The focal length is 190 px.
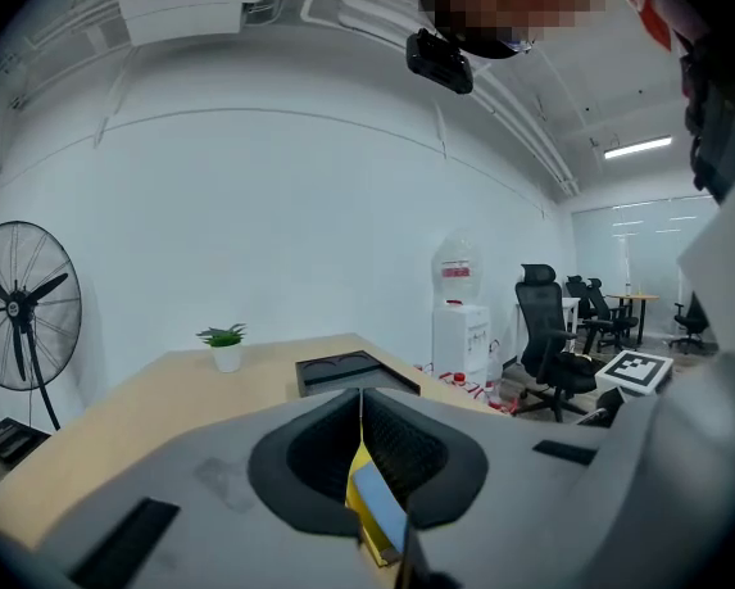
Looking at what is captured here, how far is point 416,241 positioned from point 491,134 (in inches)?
86.19

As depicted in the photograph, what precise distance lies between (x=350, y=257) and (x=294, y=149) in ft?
2.316

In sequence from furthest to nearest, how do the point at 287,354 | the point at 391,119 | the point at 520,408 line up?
the point at 520,408 → the point at 391,119 → the point at 287,354

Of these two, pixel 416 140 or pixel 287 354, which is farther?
pixel 416 140

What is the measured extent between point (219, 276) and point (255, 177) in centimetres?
53.8

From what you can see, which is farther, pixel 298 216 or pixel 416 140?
pixel 416 140

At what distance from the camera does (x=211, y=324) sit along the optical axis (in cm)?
76.1

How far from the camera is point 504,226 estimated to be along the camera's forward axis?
179.8 centimetres

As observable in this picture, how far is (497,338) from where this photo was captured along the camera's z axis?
174.8 cm

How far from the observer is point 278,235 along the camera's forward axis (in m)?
0.893

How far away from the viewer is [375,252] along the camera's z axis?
112.8 cm

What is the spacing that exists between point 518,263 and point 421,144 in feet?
5.563

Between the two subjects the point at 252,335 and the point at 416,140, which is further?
the point at 416,140

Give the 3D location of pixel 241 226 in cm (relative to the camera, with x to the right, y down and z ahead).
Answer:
(-60.8, -33.4, 81.0)

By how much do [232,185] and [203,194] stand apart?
0.156m

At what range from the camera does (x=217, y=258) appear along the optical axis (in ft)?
2.517

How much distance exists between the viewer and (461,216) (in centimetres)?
146.5

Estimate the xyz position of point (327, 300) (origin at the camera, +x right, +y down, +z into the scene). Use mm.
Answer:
(-211, 34, 1013)

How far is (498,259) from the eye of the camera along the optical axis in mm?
1722

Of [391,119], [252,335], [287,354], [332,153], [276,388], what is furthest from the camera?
[391,119]

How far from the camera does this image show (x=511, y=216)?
187.7 cm

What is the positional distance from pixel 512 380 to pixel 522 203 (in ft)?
7.202

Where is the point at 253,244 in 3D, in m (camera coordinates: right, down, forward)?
(-0.553, -0.245, 0.840)
